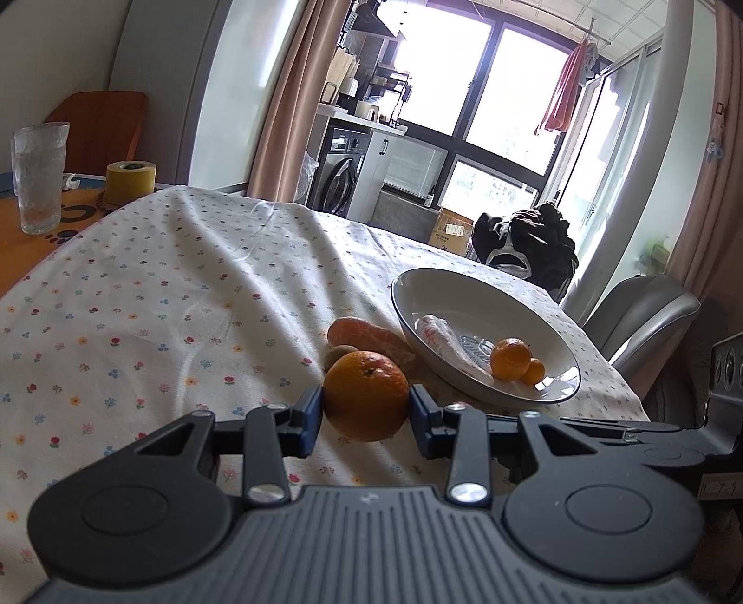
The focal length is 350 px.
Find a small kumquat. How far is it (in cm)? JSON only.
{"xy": [532, 370], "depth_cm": 29.4}
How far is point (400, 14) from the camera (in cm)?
171.8
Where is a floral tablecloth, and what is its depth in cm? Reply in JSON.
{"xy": [162, 287], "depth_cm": 26.0}
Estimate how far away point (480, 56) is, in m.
2.150
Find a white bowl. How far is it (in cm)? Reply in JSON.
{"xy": [562, 352], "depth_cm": 32.5}
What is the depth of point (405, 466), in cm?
19.4
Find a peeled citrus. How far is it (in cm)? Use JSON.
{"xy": [371, 337], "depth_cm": 27.0}
